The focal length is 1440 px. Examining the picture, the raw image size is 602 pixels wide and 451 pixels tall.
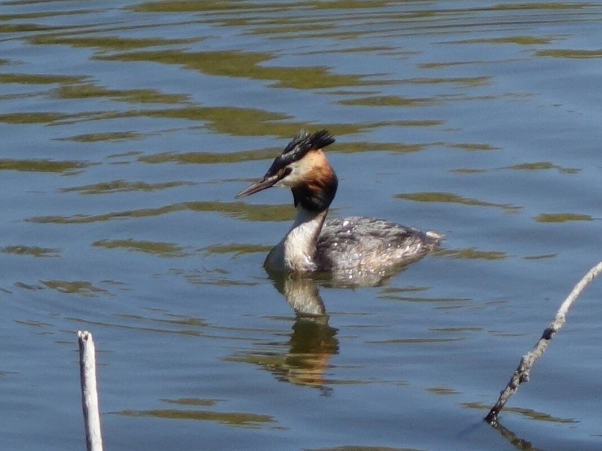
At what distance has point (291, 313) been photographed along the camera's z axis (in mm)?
8906

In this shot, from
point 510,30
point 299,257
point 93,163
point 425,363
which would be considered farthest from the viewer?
point 510,30

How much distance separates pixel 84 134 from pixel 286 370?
17.6 ft

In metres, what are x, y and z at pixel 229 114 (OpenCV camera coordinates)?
(-0.65, -1.00, 12.95)

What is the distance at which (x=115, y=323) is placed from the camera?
8462 mm

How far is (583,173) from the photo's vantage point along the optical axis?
1098 centimetres

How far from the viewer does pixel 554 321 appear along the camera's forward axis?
5882mm

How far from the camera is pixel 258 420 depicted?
693cm

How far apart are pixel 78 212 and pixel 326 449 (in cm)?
458

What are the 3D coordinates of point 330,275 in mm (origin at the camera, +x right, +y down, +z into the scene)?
(201, 346, 9844)

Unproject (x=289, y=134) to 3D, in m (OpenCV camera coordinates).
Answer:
(-0.10, -0.78, 12.31)

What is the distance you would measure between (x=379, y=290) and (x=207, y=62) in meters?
6.12

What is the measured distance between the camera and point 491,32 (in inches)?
616

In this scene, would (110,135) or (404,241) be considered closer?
(404,241)

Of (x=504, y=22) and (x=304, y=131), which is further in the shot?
(x=504, y=22)

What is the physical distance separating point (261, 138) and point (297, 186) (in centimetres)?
237

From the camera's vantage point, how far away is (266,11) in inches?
665

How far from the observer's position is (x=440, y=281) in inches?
370

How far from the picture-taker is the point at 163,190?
36.2 ft

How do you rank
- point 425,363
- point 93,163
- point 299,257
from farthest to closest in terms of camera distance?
1. point 93,163
2. point 299,257
3. point 425,363

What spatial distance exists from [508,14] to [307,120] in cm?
457

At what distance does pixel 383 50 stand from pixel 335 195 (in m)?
4.36

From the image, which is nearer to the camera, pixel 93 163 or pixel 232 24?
pixel 93 163
